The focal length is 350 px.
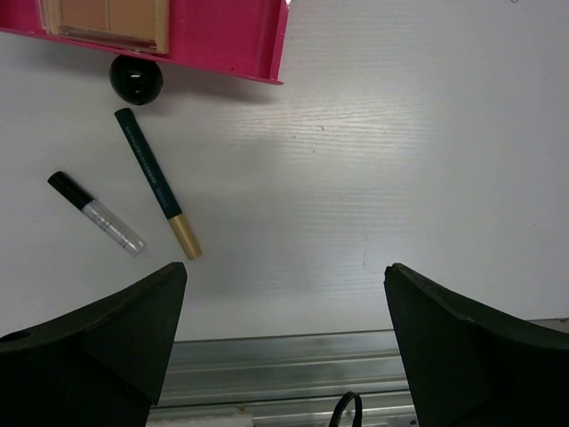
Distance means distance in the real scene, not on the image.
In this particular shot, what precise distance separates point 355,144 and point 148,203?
181 mm

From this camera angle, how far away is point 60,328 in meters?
0.079

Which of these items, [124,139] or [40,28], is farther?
[124,139]

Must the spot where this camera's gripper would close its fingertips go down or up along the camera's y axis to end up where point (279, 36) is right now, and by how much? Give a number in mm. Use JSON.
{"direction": "up", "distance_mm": 125}

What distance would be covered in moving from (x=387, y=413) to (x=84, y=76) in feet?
1.335

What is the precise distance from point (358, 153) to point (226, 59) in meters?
0.133

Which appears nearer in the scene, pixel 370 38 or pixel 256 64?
pixel 256 64

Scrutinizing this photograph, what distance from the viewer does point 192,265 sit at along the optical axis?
30.7 cm

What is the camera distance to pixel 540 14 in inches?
11.34

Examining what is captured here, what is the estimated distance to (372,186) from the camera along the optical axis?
30.6cm

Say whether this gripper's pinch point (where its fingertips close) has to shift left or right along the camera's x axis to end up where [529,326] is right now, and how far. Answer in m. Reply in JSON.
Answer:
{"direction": "right", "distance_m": 0.058}

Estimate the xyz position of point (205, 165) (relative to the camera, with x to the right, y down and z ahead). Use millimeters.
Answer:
(-71, -44, 290)

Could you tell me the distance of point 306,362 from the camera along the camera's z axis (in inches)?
13.27

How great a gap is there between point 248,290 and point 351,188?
0.424 feet

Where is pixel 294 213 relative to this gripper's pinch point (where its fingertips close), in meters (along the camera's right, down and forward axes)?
(0.006, -0.026, 0.156)

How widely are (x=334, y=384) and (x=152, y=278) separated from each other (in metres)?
0.282

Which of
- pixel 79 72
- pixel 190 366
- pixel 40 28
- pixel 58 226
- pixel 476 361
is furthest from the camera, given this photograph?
pixel 190 366

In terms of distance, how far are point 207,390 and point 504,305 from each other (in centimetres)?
30.1

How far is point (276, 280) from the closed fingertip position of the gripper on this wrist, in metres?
0.171

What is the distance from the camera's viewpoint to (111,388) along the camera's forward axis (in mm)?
87

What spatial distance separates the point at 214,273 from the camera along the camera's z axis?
1.017 ft

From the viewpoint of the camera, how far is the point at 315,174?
11.80 inches

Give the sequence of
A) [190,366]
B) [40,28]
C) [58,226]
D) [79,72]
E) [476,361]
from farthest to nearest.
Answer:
1. [190,366]
2. [58,226]
3. [79,72]
4. [40,28]
5. [476,361]

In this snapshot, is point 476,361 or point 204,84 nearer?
point 476,361

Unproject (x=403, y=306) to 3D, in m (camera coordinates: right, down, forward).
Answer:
(0.040, 0.032, 0.126)

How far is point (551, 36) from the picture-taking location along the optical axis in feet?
0.959

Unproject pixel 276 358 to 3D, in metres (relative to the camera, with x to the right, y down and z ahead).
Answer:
(-0.014, 0.135, 0.334)
